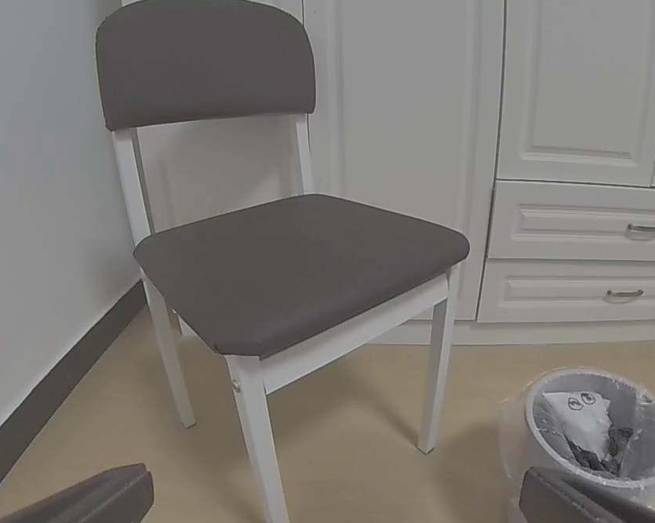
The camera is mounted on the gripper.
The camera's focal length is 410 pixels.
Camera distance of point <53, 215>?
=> 873mm.
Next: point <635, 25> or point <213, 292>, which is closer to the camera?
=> Point <213, 292>.
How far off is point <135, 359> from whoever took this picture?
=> 1024mm.
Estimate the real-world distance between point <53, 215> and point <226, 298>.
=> 737mm.
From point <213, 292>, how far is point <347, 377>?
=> 597mm.
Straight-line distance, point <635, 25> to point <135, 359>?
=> 1439mm.
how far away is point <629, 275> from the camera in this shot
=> 890mm.
